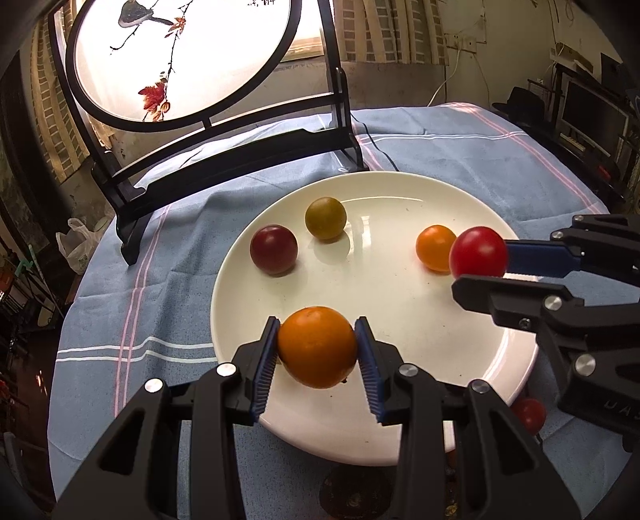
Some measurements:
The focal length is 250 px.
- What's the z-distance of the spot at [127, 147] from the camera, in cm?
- Somewhere near 77.0 cm.
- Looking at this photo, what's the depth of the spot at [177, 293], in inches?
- It's 8.4 in away.
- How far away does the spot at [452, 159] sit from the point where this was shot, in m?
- It's about 0.308 m away.
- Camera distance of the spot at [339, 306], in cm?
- I'd say 18.5 cm.
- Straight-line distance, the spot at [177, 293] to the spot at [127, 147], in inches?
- They're about 41.7 in apart.
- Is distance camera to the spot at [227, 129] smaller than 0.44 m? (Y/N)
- Y
